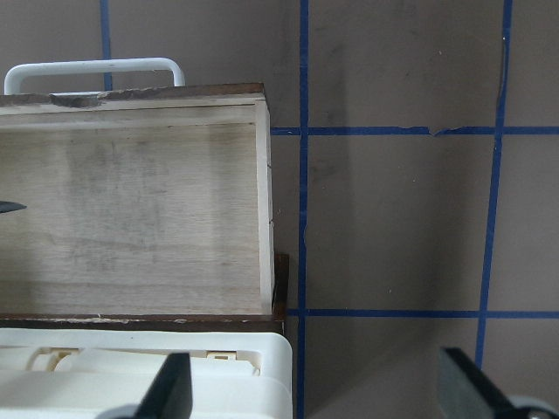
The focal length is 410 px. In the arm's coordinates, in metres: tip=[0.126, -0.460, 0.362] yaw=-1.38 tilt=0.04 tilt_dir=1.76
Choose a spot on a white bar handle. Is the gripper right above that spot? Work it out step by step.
White bar handle: pixel (18, 73)
Spot straight below the gripper: (303, 226)
Offset right in the picture ≈ -0.257 m
Offset up in the picture ≈ 0.168 m
Picture right, in the arm's axes = (cos(yaw), sin(yaw)) = (cos(-1.38), sin(-1.38)) = (0.190, -0.982)
Picture up, in the arm's axes = (-sin(yaw), cos(yaw)) = (0.982, 0.190)
Move = offset right · picture right + offset up · picture up = -0.257 · (0.190, -0.982) + 0.168 · (0.982, 0.190) = (0.116, 0.284) m
New position = tip + move = (0.126, -0.460) + (0.116, 0.284) = (0.242, -0.176) m
Distance to move = √(0.116² + 0.284²) = 0.307 m
Lined up (within 0.02 m)? 0.307 ≥ 0.02, so no
